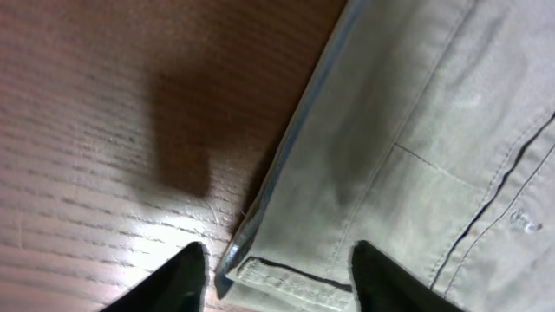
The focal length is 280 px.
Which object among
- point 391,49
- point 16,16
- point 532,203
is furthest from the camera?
point 532,203

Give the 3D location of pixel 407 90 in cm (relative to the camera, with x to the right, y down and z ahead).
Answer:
(4.9, -2.5, 10.8)

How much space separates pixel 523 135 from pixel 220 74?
5.32 inches

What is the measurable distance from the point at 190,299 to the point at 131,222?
4.4 cm

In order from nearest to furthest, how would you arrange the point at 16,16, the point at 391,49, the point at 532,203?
the point at 16,16
the point at 391,49
the point at 532,203

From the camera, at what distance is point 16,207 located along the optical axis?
0.096 m

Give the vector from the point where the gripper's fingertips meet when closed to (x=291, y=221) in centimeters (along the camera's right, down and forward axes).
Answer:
(0.5, -1.0, 1.0)

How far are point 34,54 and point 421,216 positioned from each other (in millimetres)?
156

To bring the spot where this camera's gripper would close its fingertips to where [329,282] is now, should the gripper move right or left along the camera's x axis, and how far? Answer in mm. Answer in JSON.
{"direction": "right", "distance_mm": 21}

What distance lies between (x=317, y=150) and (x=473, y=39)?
7.3 centimetres

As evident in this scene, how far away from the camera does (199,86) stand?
101 mm

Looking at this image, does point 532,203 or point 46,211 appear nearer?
point 46,211

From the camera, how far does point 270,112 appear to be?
0.110 m

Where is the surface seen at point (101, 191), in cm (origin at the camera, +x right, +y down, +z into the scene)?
(-6.5, 1.3, 10.2)

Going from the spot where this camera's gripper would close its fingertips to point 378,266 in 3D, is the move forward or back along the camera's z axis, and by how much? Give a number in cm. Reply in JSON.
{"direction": "back", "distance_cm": 2.3}

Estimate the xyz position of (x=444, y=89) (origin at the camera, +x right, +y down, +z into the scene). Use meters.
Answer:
(0.065, -0.026, 0.110)

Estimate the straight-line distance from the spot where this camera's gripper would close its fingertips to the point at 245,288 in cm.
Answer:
2.8

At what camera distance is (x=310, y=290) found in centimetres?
11.0

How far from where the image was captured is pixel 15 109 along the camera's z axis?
88 millimetres

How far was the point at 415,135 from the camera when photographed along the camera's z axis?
0.112 metres

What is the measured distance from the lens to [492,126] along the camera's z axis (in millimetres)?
120

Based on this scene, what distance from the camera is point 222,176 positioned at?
0.369ft

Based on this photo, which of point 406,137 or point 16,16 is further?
point 406,137

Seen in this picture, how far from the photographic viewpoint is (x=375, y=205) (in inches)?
4.53

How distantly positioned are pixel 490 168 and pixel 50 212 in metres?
0.181

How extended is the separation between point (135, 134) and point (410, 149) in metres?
0.105
